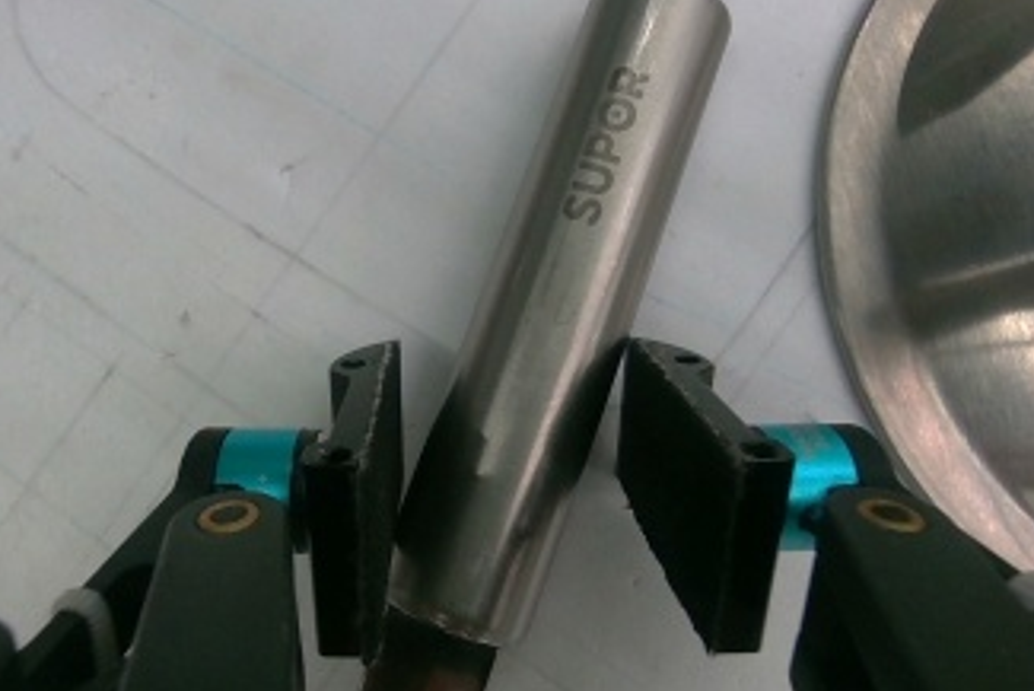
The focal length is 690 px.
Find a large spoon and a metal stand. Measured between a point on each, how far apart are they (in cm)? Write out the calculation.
Large spoon: pixel (564, 310), depth ≈ 9.6 cm
Metal stand: pixel (994, 262), depth ≈ 10.4 cm
Offset in the image plane ≈ 6.7 cm
Depth offset = 10.4 - 9.6 = 0.8 cm
Distance = √(offset in the image plane² + depth offset²) = √(6.7² + 0.8²) = 6.7 cm
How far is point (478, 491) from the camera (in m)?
0.09
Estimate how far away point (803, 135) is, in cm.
11.1
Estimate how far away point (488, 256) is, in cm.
11.3
